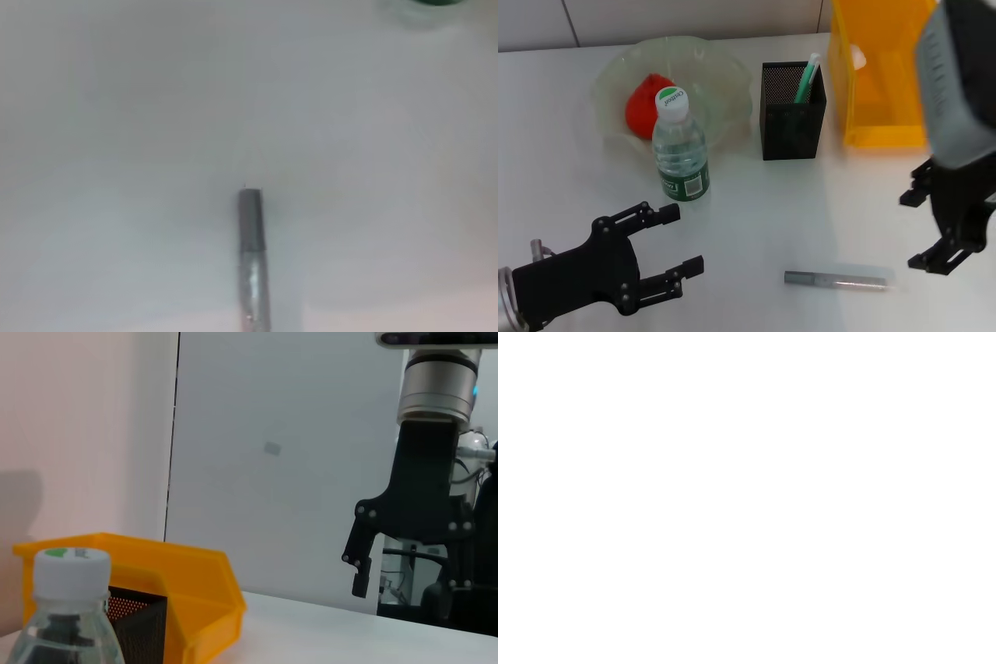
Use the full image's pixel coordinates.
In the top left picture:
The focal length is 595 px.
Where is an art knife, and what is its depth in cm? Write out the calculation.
Location: (254, 300)
Edge pixels: (240, 299), (268, 297)
Size in pixels = sqrt((268 - 240)**2 + (299 - 297)**2) = 28 px
Real size ~ 1.5 cm
Depth = focal length * real size / size in pixels = 595 * 1.5 / 28 = 31.9 cm
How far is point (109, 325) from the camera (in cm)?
30.7
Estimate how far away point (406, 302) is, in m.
0.317
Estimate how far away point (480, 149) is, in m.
0.341
